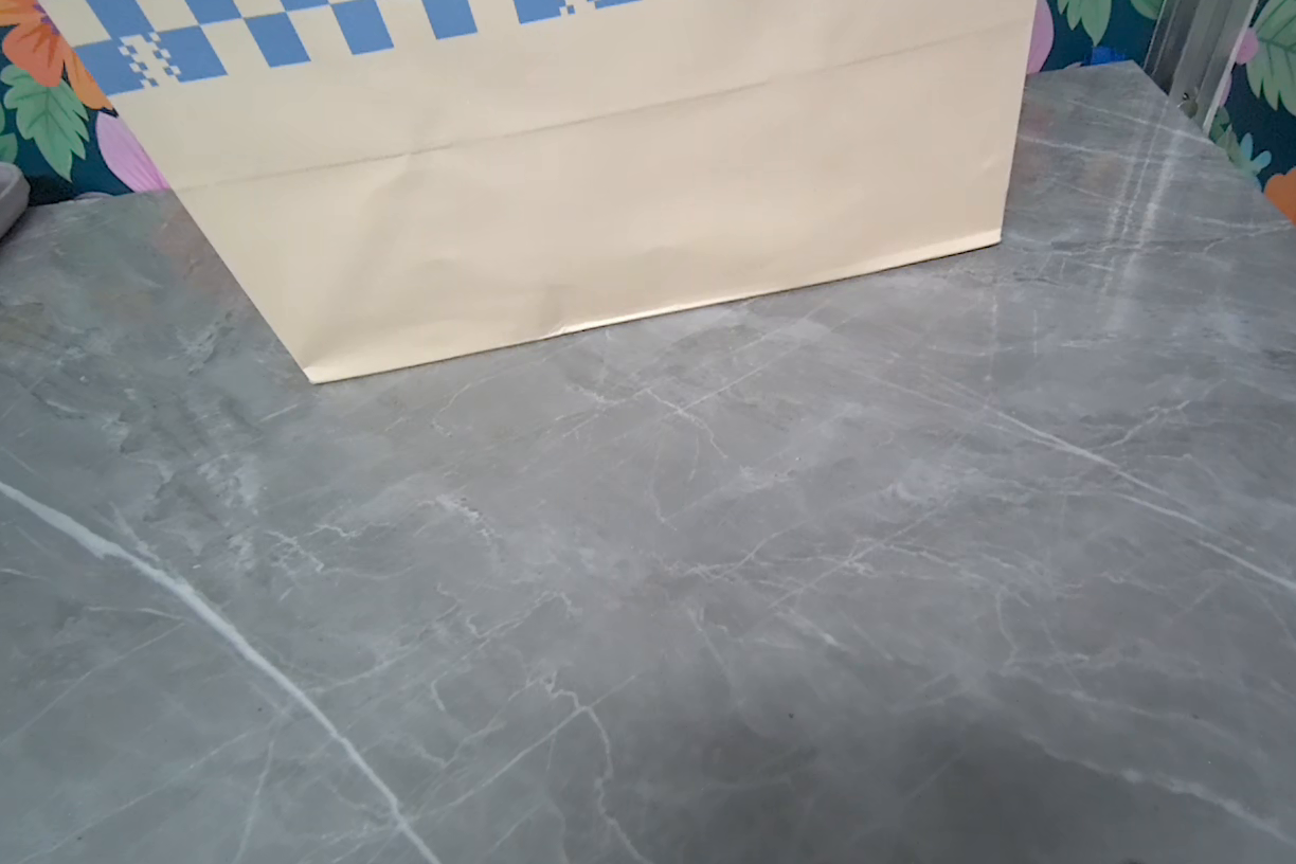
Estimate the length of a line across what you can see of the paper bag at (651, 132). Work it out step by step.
Actual span ≈ 28.0 cm
Opposite edges: (135, 132), (1014, 132)
Apparent span = 1014 - 135 = 879 px
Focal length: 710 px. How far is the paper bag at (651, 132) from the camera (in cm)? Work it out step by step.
Depth = focal length × actual span / apparent span = 710 × 28.0 / 879 = 22.6 cm
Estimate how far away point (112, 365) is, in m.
0.294
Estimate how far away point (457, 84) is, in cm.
20.8
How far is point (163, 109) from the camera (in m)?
0.201
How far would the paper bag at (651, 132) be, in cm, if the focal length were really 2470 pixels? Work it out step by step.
Depth = focal length × actual span / apparent span = 2470 × 28.0 / 879 = 78.7 cm
